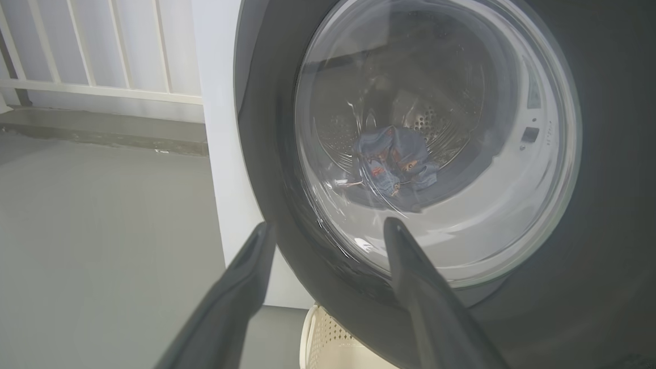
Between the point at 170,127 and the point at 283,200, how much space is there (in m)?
1.099

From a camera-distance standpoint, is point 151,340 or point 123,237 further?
point 123,237

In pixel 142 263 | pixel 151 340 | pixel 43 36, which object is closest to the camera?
pixel 151 340

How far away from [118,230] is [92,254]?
0.336 feet

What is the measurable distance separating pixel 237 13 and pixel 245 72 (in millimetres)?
78

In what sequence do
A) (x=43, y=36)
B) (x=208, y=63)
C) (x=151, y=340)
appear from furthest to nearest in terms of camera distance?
(x=43, y=36), (x=151, y=340), (x=208, y=63)

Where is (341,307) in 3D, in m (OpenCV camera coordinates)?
(0.020, 0.175, 0.388)

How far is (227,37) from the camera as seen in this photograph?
0.389 m

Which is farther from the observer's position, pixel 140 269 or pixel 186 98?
pixel 186 98

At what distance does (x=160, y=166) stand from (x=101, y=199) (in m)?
0.275

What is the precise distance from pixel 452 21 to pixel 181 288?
785 millimetres

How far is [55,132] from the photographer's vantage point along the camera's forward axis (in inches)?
48.88

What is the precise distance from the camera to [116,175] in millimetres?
1106

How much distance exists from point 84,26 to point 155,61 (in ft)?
0.915

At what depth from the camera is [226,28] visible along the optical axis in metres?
0.384

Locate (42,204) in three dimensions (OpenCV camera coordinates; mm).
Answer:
(-951, 66, 916)

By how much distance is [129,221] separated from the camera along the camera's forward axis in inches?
34.80

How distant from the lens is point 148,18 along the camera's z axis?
42.28 inches

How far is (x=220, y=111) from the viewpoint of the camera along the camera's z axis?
43.6 cm

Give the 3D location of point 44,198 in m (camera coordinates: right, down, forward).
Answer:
(-0.976, 0.046, 0.948)

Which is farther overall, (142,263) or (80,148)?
(80,148)

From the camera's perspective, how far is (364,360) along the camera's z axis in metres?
0.574

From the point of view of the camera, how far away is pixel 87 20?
1.076 metres
